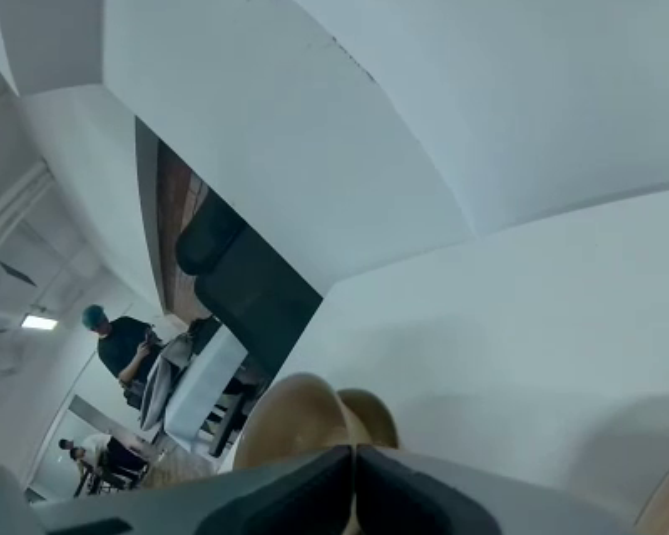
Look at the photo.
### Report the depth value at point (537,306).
roughly 0.160 m

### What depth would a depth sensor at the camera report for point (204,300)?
roughly 0.890 m

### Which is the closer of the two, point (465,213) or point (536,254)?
point (536,254)

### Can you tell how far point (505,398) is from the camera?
roughly 0.126 m

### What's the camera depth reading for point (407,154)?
roughly 0.275 m

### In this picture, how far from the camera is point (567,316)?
roughly 0.135 m

